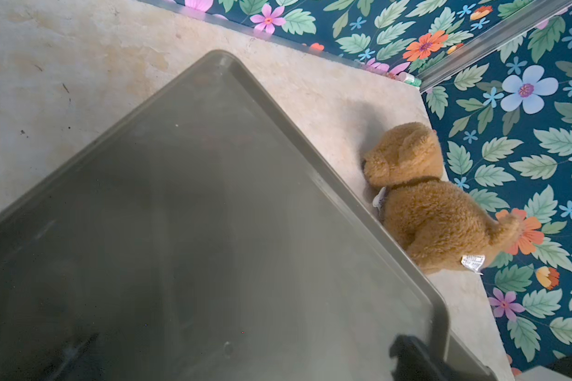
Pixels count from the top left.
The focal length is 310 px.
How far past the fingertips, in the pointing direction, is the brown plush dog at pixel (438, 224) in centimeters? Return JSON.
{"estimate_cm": 29.3}
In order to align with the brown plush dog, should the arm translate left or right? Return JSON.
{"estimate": "right"}
